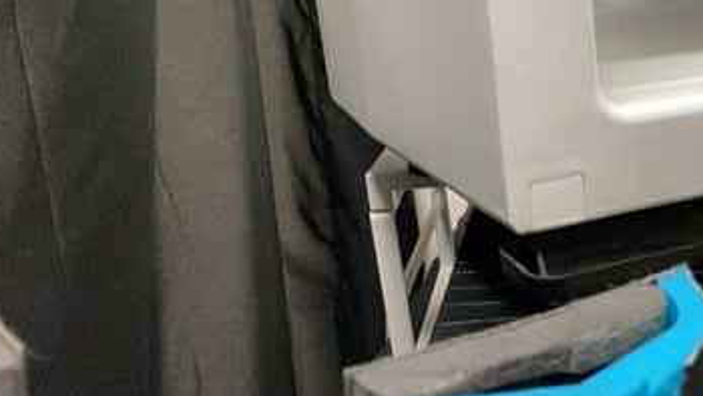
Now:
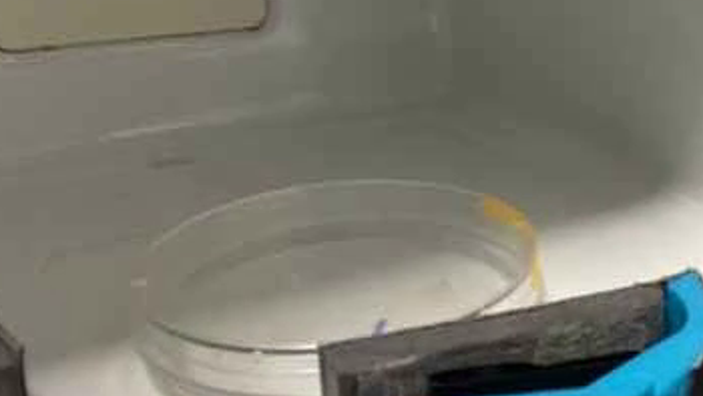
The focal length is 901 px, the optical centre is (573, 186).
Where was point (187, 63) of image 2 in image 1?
out of view
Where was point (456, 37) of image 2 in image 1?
out of view
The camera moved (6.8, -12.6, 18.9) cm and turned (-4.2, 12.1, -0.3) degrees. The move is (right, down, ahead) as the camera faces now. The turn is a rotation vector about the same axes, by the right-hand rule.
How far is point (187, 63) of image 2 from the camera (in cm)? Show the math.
Match in image 1: out of view, so can't triangulate
Estimated depth ≈ 37.0 cm
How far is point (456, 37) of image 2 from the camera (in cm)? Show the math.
Match in image 1: out of view, so can't triangulate
Estimated depth ≈ 42.2 cm
